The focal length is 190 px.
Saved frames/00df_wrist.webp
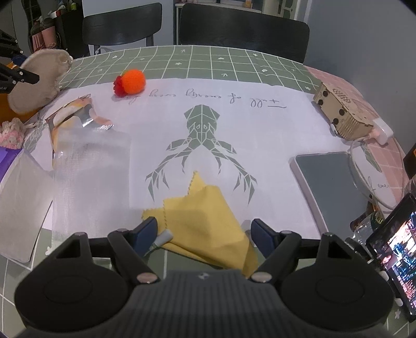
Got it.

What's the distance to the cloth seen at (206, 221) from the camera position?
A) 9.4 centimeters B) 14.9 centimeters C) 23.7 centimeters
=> B)
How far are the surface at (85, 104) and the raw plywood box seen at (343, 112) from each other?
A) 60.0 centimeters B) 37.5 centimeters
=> B)
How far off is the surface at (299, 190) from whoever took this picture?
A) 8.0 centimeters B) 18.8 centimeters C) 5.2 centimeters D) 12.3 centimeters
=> B)
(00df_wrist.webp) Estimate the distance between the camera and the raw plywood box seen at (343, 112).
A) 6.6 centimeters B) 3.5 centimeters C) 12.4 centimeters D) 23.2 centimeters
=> D)
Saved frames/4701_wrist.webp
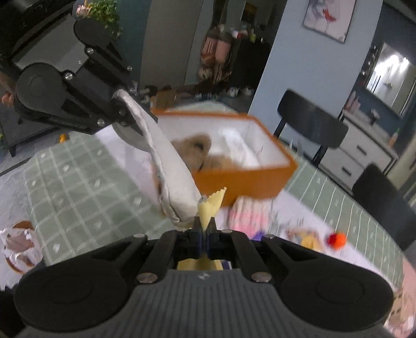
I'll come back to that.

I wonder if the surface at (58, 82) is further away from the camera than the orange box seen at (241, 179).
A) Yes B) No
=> B)
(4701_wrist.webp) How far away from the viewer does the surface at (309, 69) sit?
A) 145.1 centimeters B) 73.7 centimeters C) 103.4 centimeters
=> A)
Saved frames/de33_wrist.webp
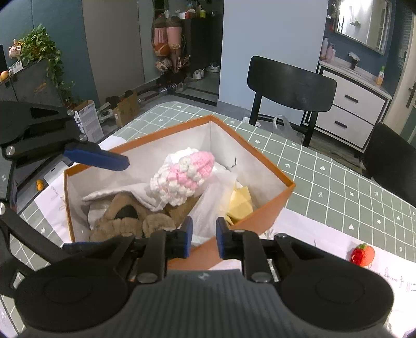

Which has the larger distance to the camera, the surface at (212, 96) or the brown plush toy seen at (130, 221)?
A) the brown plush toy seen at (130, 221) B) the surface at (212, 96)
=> B)
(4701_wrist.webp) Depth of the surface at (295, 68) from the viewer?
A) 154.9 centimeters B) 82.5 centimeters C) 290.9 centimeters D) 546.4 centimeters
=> A)
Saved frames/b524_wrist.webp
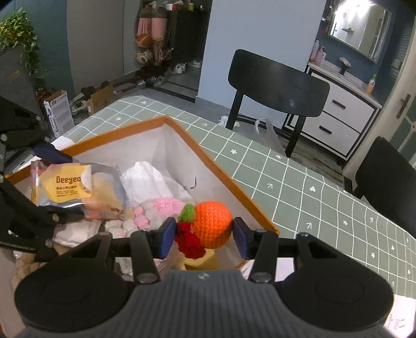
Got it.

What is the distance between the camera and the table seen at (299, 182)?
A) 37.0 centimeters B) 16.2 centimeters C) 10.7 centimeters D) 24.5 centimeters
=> A)
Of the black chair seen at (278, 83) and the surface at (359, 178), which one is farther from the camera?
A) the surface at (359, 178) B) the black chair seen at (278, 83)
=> B)
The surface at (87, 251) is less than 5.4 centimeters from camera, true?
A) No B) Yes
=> A)
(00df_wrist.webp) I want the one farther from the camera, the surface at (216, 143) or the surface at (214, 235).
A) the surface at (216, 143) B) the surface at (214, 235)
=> A)
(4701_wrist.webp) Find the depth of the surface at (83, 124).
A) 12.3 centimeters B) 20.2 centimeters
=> A)
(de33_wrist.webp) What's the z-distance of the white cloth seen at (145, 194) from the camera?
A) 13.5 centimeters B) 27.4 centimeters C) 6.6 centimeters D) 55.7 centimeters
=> B)
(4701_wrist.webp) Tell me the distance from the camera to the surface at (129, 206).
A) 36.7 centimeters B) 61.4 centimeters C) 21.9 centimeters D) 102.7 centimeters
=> A)
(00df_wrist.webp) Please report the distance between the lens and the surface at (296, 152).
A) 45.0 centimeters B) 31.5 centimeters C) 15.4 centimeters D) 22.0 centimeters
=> D)
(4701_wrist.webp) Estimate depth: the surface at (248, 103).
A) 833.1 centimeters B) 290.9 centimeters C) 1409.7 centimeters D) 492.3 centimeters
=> B)
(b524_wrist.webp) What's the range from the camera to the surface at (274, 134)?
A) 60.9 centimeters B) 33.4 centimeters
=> A)
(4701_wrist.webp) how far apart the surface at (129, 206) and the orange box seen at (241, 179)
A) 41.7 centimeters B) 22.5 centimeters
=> B)
